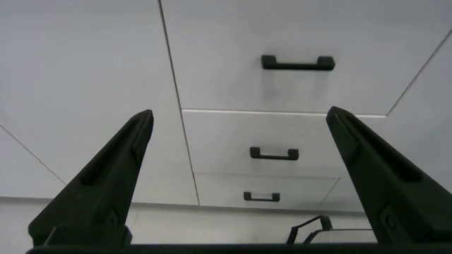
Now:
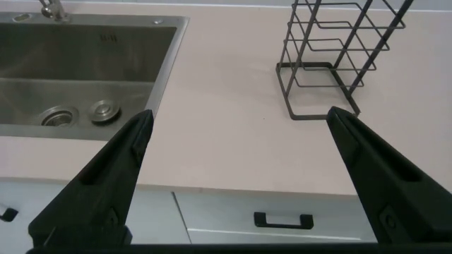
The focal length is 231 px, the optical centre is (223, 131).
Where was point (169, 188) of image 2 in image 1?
out of view
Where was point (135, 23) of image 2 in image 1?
out of view
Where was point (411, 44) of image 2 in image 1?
out of view
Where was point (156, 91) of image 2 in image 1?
out of view
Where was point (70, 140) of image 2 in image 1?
out of view
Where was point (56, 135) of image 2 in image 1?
out of view
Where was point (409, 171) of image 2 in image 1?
on the gripper
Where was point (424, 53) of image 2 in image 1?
out of view
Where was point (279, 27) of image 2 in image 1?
out of view
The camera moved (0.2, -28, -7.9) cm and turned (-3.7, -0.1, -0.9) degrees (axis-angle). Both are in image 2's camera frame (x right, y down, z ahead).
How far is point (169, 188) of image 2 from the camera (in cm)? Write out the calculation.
Same point in image 1: out of view, so can't triangulate
Depth ≈ 28.2 cm
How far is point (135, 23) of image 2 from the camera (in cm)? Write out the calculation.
Same point in image 1: out of view, so can't triangulate
Depth ≈ 57.4 cm
